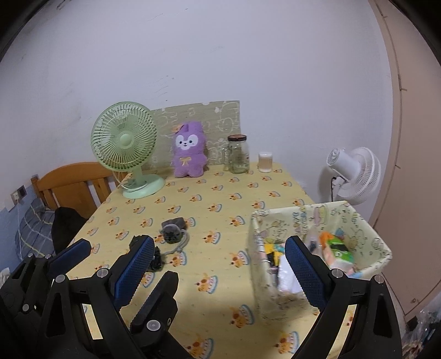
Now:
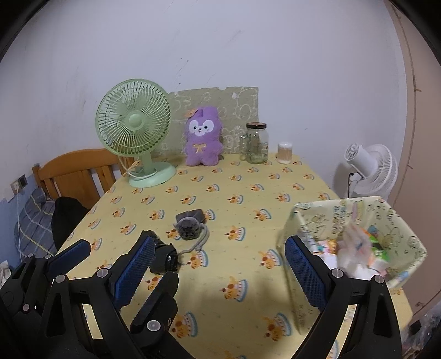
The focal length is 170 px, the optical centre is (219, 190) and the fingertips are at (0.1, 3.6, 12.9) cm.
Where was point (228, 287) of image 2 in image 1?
[201, 282]
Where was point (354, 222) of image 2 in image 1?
[318, 226]
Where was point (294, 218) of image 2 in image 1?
[252, 223]
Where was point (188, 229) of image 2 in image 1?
[170, 234]
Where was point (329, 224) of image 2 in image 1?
[290, 228]
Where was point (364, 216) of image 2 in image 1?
[329, 220]
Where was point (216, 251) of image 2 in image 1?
[194, 252]
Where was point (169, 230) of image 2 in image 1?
[156, 235]
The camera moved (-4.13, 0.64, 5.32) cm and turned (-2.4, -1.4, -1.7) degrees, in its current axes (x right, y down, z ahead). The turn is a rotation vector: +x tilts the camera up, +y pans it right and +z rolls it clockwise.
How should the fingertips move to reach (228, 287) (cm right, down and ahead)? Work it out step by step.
Match in image 1: (201, 282)
Lens distortion: too large to triangulate
Depth: about 21.6 cm
Right of the camera: about 1.3 cm
Down from the camera: about 14.0 cm
Offset = (right, down, depth) - fingertips = (1.3, 14.0, 21.6) - (0.1, 3.6, 12.9) = (1.2, 10.4, 8.7) cm
Between the fingers? no
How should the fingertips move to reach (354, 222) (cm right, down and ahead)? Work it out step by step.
Match in image 1: (318, 226)
Lens distortion: too large to triangulate
Depth: about 21.9 cm
Right of the camera: about 23.3 cm
Down from the camera: about 5.5 cm
Offset = (right, down, depth) - fingertips = (23.3, 5.5, 21.9) - (0.1, 3.6, 12.9) = (23.2, 1.9, 9.0) cm
Between the fingers? no
